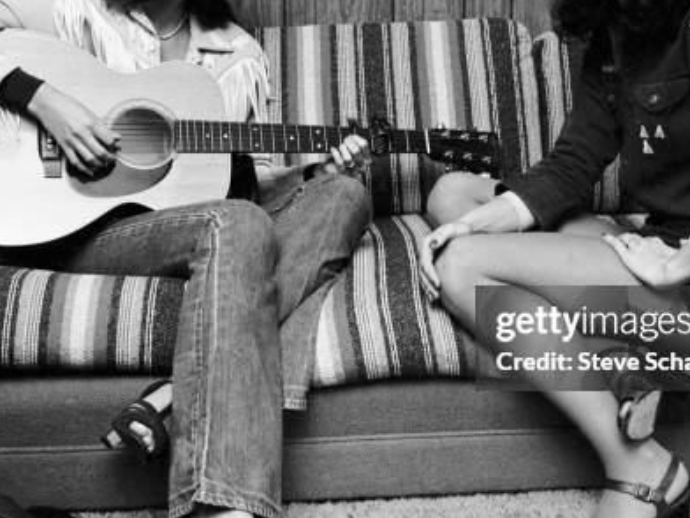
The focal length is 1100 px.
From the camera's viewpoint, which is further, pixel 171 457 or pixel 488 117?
pixel 488 117

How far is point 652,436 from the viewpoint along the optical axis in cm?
176

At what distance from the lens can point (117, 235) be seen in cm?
180

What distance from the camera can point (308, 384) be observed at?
1716 millimetres

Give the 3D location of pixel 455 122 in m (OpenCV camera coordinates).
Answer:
(0.23, -0.28, 2.27)

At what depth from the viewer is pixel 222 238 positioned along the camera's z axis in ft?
5.49

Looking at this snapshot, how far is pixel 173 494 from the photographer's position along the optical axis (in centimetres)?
154

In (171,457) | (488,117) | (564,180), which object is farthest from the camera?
(488,117)

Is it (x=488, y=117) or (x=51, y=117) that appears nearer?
(x=51, y=117)

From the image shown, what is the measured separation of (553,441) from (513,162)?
68cm

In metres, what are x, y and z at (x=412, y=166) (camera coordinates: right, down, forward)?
(0.14, -0.19, 2.26)

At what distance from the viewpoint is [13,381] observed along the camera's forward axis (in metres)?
1.75

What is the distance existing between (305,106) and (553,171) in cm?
60

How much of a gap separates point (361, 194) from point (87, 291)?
0.50 meters

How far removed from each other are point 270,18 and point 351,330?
1.08 meters

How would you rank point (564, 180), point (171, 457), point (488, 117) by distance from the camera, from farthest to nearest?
point (488, 117) → point (564, 180) → point (171, 457)

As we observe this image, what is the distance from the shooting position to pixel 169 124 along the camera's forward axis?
74.5 inches

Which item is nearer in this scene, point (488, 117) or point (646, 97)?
point (646, 97)

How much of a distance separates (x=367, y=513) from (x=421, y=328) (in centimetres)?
31

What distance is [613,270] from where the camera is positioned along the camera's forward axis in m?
1.63

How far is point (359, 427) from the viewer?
177cm

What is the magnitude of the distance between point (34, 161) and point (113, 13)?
1.29 ft

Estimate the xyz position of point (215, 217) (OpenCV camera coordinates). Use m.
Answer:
(-0.20, -0.06, 1.71)
